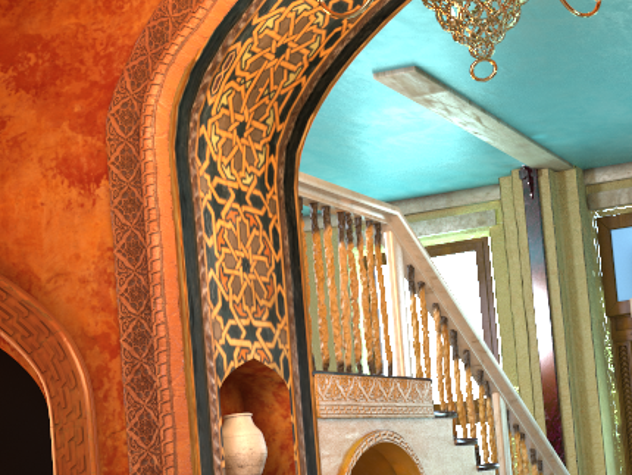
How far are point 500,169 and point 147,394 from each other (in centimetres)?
764

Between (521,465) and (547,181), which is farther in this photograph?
(547,181)

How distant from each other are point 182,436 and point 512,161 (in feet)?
24.5

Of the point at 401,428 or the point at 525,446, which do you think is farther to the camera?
the point at 525,446

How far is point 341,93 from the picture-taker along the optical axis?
10.6 metres

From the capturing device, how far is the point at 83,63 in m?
6.70

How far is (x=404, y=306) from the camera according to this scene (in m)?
8.55

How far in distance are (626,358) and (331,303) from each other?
20.6 feet

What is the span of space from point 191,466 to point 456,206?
27.6ft

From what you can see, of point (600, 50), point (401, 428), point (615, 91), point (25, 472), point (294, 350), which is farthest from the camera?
point (615, 91)

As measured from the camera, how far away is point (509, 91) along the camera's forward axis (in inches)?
421

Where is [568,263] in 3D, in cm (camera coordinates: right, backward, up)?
(251, -1317, -24)

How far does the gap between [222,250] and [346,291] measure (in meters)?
1.42

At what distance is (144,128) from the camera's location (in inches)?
252

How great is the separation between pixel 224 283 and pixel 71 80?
1160mm

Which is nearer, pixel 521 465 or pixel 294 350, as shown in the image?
pixel 294 350

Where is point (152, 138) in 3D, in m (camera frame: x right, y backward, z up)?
(-0.71, -6.38, 0.44)

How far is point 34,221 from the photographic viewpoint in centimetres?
671

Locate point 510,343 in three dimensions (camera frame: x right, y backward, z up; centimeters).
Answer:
(200, -1371, -112)

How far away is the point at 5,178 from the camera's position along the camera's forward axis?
6.81 m

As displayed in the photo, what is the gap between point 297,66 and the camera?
7073 mm

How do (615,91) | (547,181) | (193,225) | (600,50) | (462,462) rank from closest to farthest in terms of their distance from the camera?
(193,225) → (462,462) → (600,50) → (615,91) → (547,181)

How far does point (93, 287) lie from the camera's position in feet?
21.4
